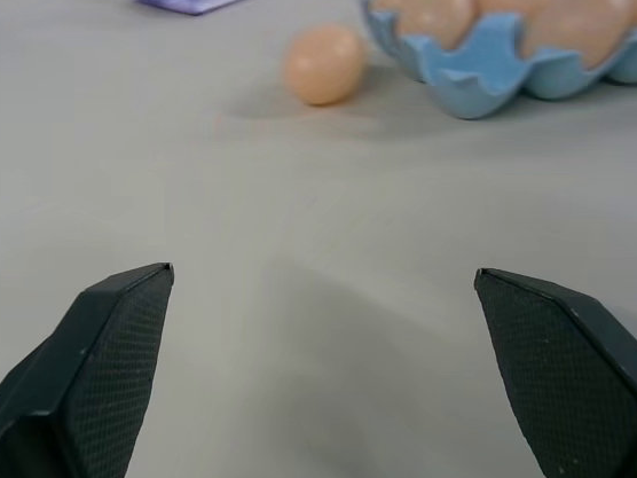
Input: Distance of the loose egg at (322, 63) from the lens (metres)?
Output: 0.230
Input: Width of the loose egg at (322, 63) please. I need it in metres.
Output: 0.046
